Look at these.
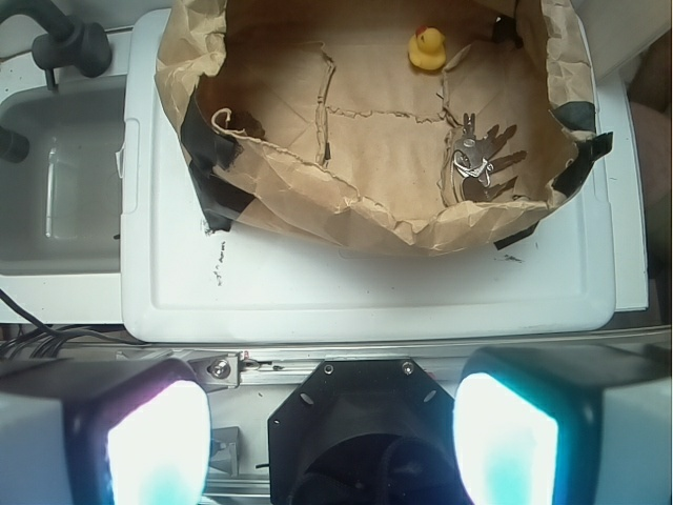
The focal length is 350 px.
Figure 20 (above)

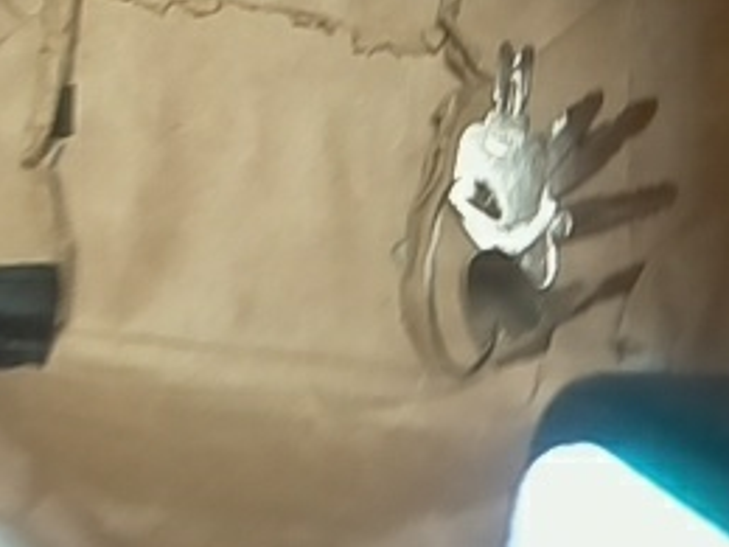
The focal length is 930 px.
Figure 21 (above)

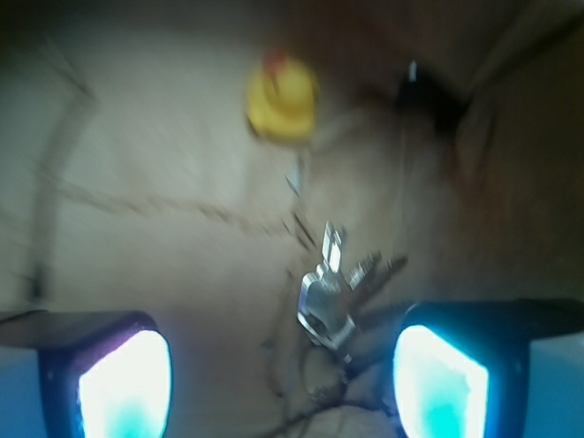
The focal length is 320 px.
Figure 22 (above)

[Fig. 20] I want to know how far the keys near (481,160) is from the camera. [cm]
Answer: around 27.8cm
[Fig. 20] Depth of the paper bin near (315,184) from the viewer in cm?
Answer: around 15.9cm
